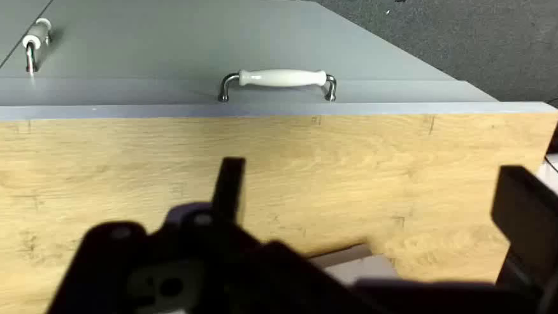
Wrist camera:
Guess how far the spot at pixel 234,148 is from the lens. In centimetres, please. Approximately 39.1 centimetres.
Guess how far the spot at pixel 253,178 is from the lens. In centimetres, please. Approximately 41.0 centimetres.
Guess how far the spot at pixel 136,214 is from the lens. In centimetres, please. Approximately 39.2 centimetres.
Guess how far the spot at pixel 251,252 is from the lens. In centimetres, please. Approximately 9.8 centimetres.
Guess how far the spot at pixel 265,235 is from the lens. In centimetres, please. Approximately 44.3 centimetres.
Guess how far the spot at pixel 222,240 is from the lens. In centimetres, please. Approximately 10.8 centimetres.
